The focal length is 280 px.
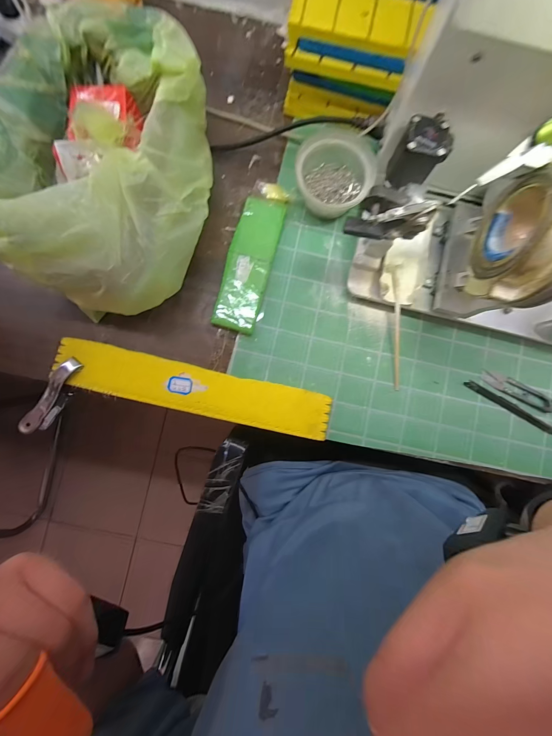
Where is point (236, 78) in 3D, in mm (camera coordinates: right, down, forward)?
(-57, -419, 402)

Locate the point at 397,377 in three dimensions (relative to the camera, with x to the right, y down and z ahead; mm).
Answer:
(160, 13, 365)

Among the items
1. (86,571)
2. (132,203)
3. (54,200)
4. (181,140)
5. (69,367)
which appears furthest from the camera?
(86,571)

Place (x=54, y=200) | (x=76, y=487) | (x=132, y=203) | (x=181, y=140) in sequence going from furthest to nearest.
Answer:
(x=76, y=487) → (x=181, y=140) → (x=132, y=203) → (x=54, y=200)

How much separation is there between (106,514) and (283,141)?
164.8 centimetres

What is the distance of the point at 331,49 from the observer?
32.0 centimetres

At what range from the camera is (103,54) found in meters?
0.29

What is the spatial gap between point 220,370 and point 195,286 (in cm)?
11.6

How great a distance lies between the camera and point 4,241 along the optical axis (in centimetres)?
25.0

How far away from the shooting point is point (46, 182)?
29.6 cm

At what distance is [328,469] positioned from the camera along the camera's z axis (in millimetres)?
435

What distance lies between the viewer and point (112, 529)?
1409mm

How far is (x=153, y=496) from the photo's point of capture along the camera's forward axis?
3.397 feet

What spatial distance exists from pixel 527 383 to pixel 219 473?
17.46 inches

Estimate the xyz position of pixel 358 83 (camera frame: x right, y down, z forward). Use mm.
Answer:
(100, -346, 338)

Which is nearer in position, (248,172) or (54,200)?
(54,200)

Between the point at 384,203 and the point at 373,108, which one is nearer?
the point at 384,203

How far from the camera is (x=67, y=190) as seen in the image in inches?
9.57

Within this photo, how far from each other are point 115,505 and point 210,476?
136.9cm

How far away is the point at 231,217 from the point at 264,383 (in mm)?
238

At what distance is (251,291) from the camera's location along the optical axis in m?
0.36

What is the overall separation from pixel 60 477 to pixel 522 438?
1383 millimetres

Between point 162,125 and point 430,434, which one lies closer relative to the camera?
point 162,125
